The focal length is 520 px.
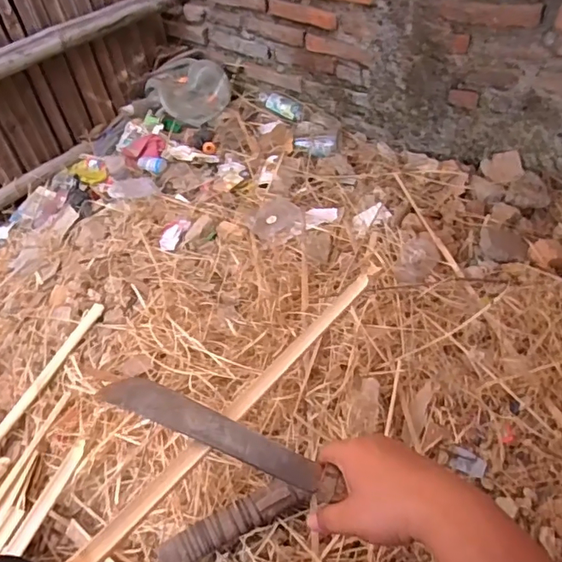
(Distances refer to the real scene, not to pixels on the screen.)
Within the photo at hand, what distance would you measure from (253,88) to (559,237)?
0.953m

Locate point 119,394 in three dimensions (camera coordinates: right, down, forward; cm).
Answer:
(-14.9, 10.4, 47.8)

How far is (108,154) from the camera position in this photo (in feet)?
4.709

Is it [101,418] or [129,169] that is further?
[129,169]

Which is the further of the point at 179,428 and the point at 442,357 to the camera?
the point at 442,357

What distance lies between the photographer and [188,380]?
0.913m

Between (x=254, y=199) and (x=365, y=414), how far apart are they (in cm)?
62.1

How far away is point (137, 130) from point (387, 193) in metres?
0.753

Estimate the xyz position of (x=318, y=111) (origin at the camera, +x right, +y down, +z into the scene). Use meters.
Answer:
(0.104, -0.473, 1.447)

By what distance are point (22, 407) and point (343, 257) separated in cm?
68.0

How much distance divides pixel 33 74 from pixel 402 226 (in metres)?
0.995

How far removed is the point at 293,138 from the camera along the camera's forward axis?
4.653ft

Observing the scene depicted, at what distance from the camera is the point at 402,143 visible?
4.458ft

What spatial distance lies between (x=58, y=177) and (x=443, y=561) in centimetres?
134.1

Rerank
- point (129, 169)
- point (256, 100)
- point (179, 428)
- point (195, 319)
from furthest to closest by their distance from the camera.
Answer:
point (256, 100)
point (129, 169)
point (195, 319)
point (179, 428)

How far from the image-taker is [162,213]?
125.7cm

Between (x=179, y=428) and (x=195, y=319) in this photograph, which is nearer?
(x=179, y=428)

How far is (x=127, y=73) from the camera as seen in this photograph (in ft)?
5.079

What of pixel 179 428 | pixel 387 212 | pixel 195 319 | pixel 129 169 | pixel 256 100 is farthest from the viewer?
pixel 256 100

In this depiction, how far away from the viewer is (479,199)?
1200 mm

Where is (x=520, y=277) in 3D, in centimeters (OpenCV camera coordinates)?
(46.5, -0.7, 100.5)

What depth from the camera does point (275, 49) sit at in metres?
1.461

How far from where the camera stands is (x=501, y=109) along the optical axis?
1200 mm
